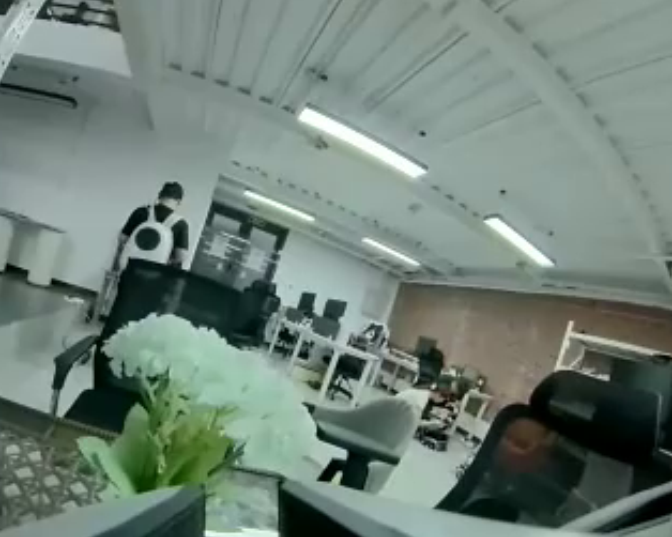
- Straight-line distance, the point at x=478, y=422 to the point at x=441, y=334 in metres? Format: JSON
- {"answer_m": 1.67}
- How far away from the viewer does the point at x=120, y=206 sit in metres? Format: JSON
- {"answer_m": 3.30}
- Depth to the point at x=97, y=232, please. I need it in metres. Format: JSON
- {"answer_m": 3.15}
